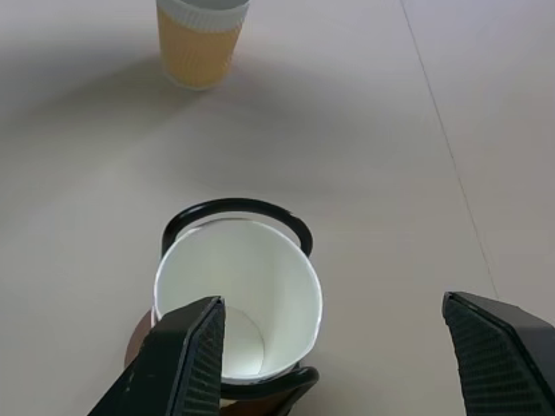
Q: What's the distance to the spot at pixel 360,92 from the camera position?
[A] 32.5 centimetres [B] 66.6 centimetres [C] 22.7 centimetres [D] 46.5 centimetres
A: [D] 46.5 centimetres
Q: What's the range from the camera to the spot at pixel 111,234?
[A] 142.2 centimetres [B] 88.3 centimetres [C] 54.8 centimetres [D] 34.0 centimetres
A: [D] 34.0 centimetres
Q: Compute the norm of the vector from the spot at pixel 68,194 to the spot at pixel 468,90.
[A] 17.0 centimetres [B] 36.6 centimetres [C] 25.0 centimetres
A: [B] 36.6 centimetres
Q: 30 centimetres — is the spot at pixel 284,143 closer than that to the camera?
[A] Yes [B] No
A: [B] No
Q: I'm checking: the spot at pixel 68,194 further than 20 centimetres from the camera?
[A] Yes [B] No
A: [A] Yes
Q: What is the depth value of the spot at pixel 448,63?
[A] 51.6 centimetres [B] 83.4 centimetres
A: [A] 51.6 centimetres
